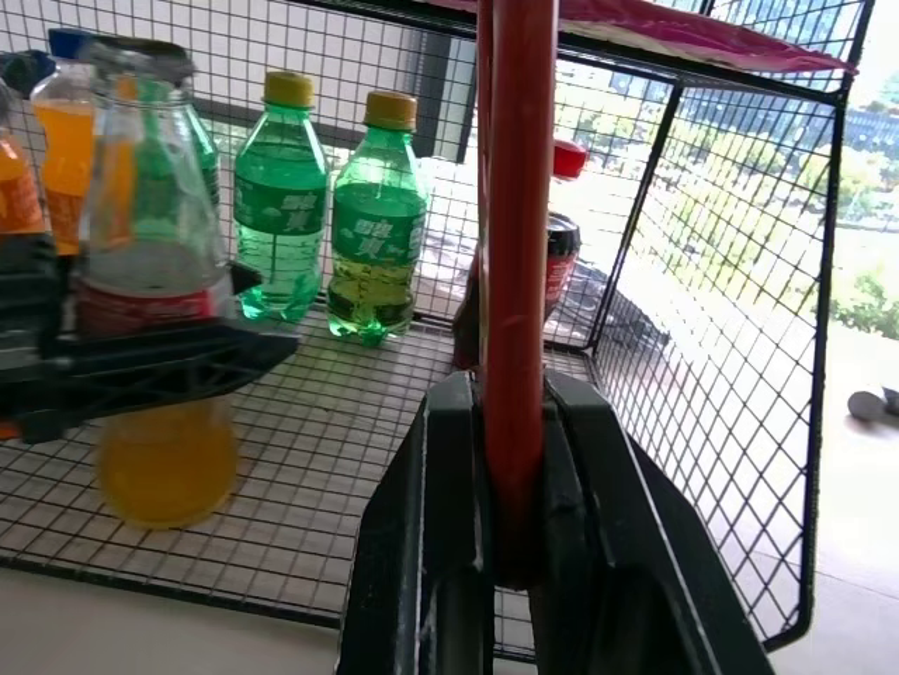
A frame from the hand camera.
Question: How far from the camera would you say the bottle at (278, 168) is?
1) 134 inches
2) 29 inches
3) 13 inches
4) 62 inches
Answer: 3

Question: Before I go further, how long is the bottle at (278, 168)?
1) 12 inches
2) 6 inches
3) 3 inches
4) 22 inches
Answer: 2

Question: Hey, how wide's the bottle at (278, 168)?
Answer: 2 inches.

